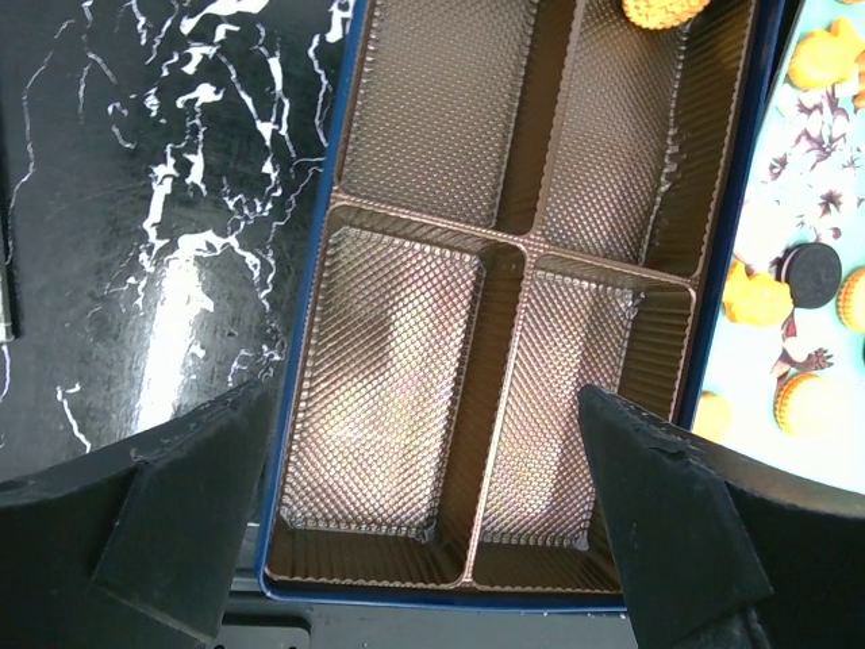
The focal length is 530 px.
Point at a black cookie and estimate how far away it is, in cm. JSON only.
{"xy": [812, 264], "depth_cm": 35.8}
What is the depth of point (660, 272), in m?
0.28
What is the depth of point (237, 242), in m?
0.28
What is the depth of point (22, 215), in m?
0.26
